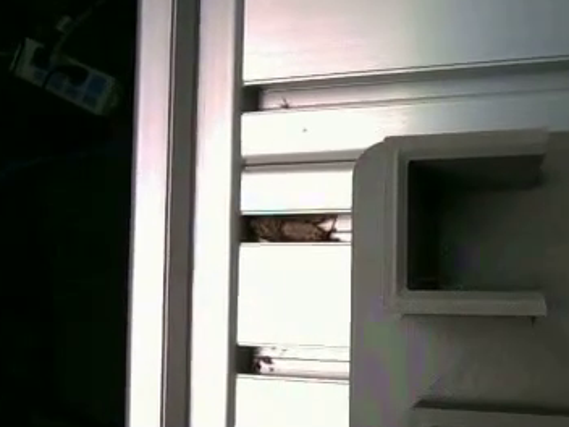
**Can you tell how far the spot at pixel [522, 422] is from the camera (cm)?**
~14.9 cm.

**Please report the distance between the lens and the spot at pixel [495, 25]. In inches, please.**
~6.7 in.

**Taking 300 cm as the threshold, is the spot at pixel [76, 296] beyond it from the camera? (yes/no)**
No.

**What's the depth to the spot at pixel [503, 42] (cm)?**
~16.9 cm.

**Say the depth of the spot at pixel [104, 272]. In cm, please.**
~110.8 cm.

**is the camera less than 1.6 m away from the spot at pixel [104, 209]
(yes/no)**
Yes.

